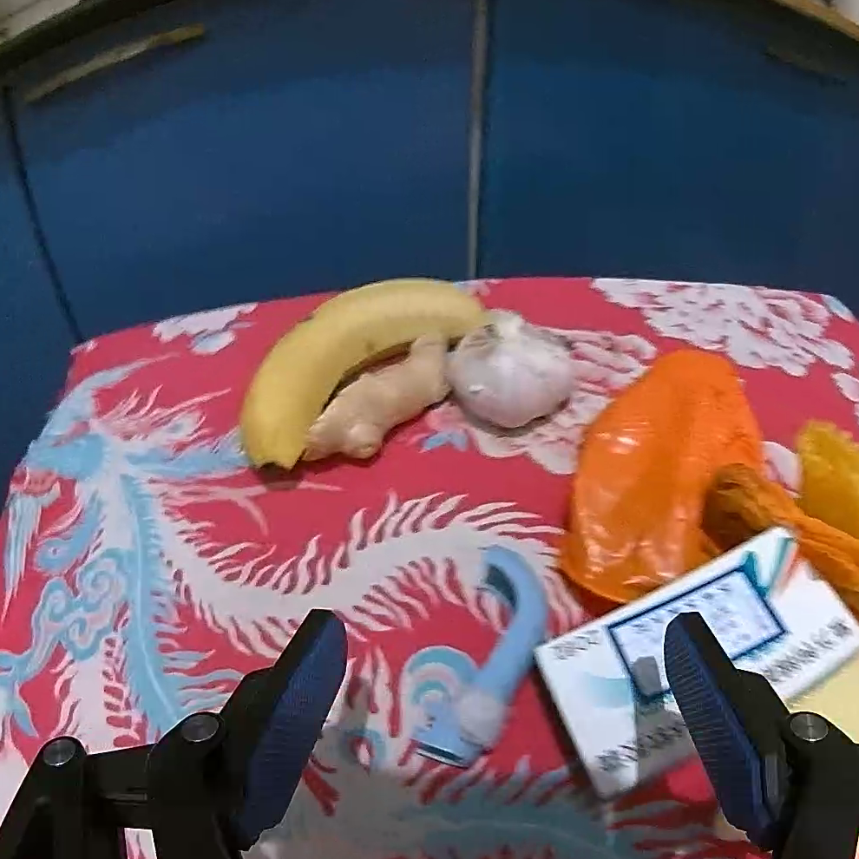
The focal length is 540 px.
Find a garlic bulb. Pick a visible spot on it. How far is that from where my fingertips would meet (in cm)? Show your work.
Where the fingertips would meet: at (509, 617), depth ≈ 13.1 cm
Garlic bulb: at (510, 375), depth ≈ 21.7 cm
Forward = object depth - fingertip depth = 21.7 - 13.1 = 8.6 cm
Right of the fingertips ≈ 0.0 cm
Down from the fingertips ≈ -7.7 cm
Total distance = √(forward² + right² + down²) = √(8.6² + 0.0² + (-7.7)²) = 11.5 cm
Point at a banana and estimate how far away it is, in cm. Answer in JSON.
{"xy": [356, 328], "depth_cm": 24.0}
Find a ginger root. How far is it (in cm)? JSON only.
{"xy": [375, 403], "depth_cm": 21.6}
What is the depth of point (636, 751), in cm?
12.4
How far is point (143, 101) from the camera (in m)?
0.247
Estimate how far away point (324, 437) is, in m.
0.203
